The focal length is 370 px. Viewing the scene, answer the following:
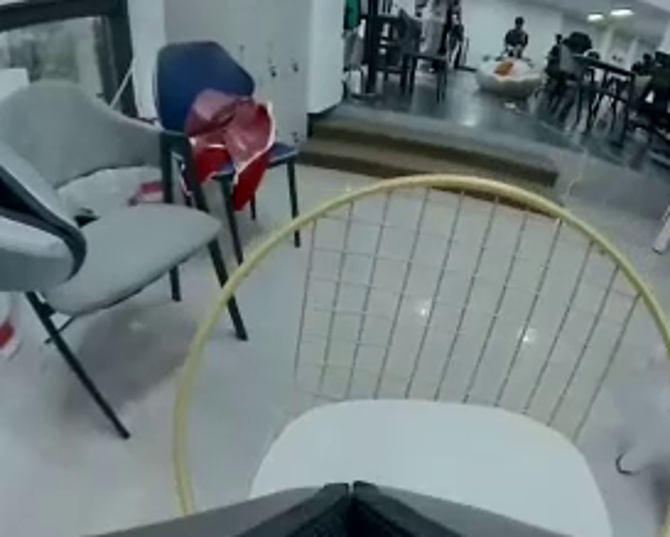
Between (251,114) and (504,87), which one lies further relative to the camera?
(504,87)

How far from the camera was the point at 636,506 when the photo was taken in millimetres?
701

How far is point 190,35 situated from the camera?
5.342 feet

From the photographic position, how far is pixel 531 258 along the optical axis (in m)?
1.700

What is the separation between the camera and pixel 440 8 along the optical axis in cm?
368.8

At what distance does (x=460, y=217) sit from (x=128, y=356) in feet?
5.747

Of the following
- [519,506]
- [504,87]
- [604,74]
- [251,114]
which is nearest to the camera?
[519,506]

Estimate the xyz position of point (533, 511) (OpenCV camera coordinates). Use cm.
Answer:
(21.3, 25.7, 31.7)

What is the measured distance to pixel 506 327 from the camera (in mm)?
1313

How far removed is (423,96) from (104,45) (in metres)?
2.836

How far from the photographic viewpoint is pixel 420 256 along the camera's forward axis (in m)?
1.660

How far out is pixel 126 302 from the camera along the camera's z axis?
1.284 meters

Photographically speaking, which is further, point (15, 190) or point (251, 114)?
point (251, 114)

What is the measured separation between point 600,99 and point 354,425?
15.113 ft

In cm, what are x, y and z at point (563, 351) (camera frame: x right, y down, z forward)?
(83.2, 29.3, 119.2)

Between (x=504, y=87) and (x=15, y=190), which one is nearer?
(x=15, y=190)

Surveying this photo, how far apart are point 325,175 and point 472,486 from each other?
7.365ft

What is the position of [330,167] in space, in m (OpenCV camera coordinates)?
(-0.036, -0.686, 2.496)

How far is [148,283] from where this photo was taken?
731 mm

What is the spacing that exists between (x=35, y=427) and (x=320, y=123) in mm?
2513

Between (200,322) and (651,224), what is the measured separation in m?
3.027

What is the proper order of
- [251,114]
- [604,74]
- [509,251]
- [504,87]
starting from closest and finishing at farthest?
1. [251,114]
2. [509,251]
3. [604,74]
4. [504,87]

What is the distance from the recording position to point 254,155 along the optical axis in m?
1.335
